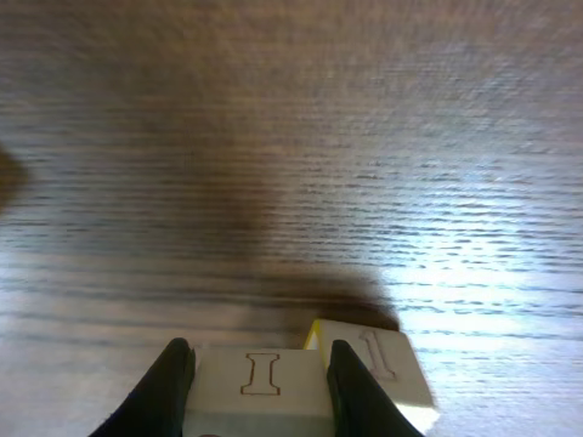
Please tell me the depth of the spot at [43, 69] as seen from the camera.
=> Roughly 0.088 meters.
0.2 meters: is the spot at [550, 155] farther than that from the camera? True or false?
=> False
The spot at [230, 412] and the spot at [45, 236]: which of them is farther from the lens?
=> The spot at [45, 236] is the more distant one.
Between the spot at [279, 382] and the spot at [5, 305], how much farther out is the latter?
=> Estimated 0.033 meters.
Determine the distance from the spot at [279, 382] to the spot at [230, 412].
=> About 0.013 meters.
What's the as-the-crow-flies distance from the spot at [5, 169] to the spot at [45, 236]?
=> Estimated: 0.022 meters.
camera to the spot at [5, 169] distance pls
=> It's roughly 0.098 meters from the lens.
